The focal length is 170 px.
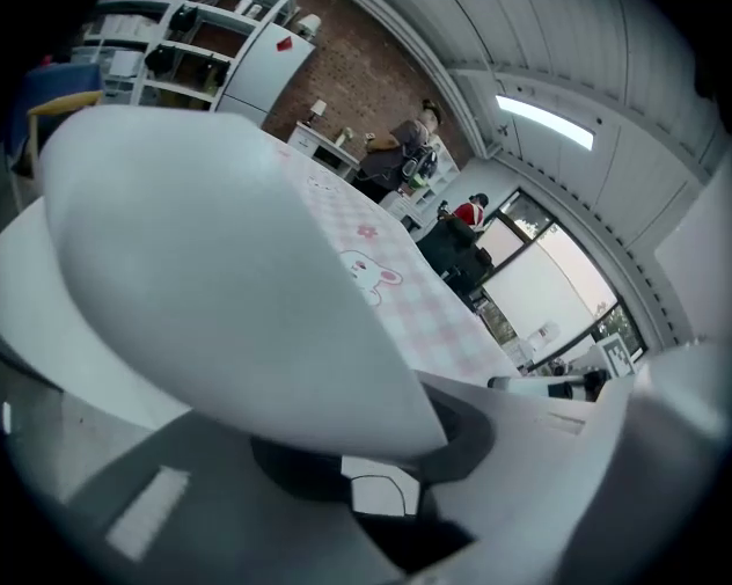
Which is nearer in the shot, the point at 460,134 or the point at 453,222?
the point at 453,222

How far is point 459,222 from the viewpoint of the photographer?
5.043ft

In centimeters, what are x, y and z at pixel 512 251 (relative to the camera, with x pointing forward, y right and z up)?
(245.9, 253.8, 68.6)

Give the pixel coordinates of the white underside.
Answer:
(225, 284)

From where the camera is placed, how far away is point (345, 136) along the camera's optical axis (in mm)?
1910

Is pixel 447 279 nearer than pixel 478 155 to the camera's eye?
Yes

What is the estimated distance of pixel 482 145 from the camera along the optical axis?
212.3 centimetres

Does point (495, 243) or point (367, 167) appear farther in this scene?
point (495, 243)

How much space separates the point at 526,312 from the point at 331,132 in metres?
3.996

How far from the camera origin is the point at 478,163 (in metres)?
2.645

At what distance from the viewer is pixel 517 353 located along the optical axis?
6.093 feet

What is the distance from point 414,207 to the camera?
9.112 ft

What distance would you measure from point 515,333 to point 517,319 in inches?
9.02

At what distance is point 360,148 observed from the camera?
218.8cm

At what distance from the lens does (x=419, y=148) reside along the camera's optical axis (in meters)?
1.174

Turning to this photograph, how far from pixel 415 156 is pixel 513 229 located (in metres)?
2.512

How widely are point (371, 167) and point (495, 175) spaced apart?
287.1 cm

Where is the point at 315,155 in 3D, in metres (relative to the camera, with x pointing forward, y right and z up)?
(2.038, -0.718, 1.941)
